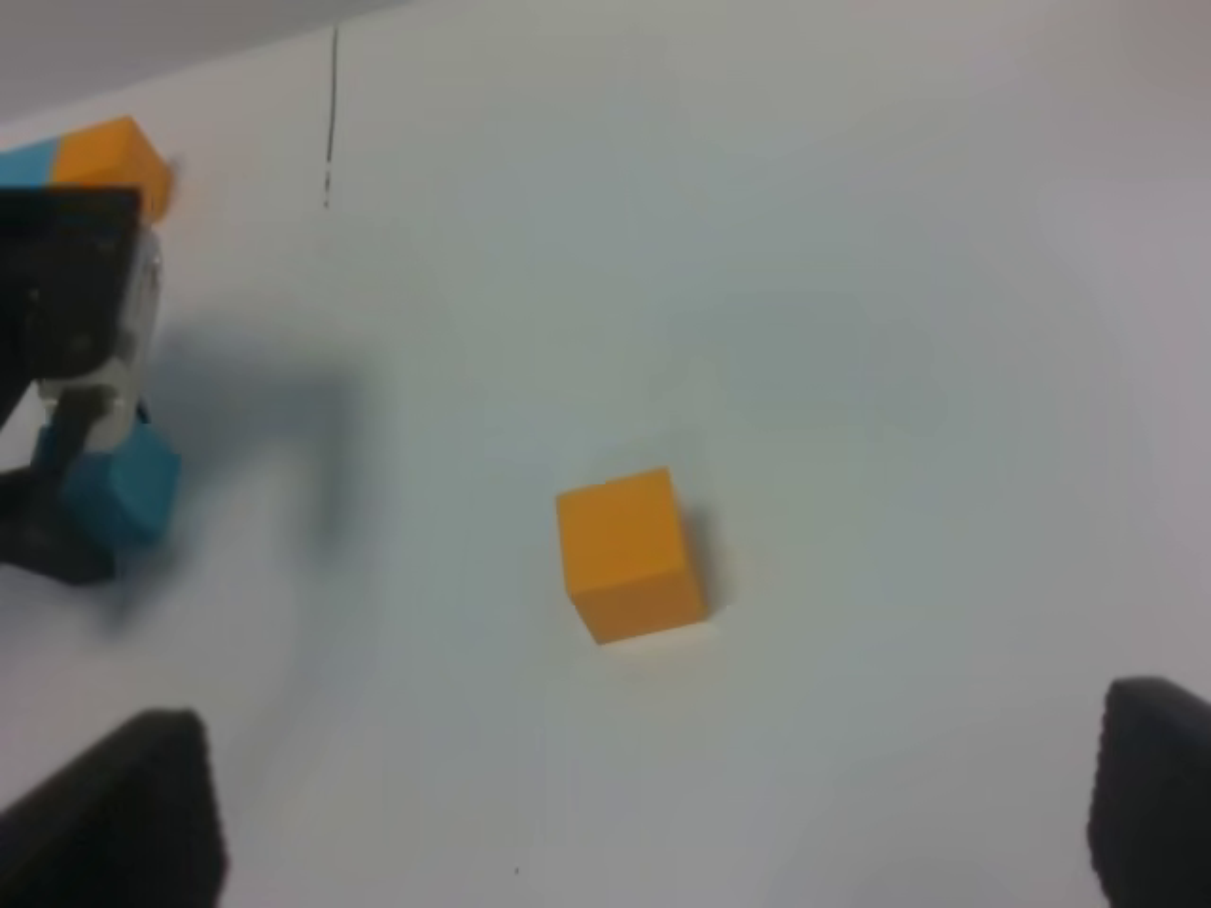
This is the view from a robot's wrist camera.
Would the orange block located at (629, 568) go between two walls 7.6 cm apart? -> yep
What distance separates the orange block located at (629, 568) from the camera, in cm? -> approximately 32.0 cm
